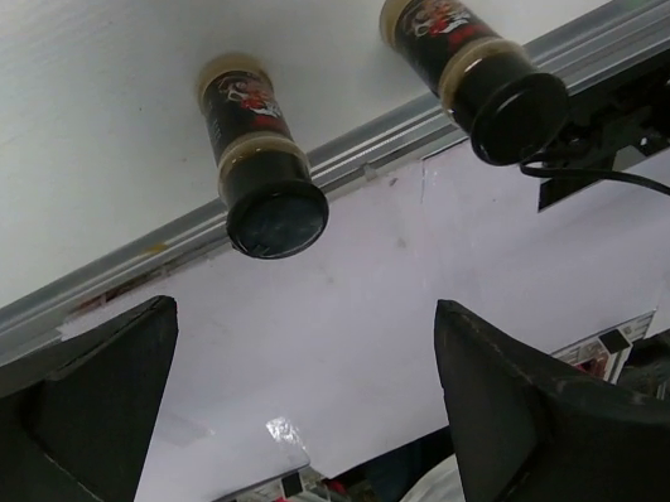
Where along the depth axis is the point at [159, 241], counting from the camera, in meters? Around 0.320 m.
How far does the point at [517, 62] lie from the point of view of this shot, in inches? Around 7.5 in.
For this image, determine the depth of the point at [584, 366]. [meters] Around 0.802 m.
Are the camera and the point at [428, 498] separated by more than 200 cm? No.
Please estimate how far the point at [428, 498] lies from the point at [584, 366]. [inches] Around 14.4 in.
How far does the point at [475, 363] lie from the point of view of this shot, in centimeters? Around 10.9 cm.
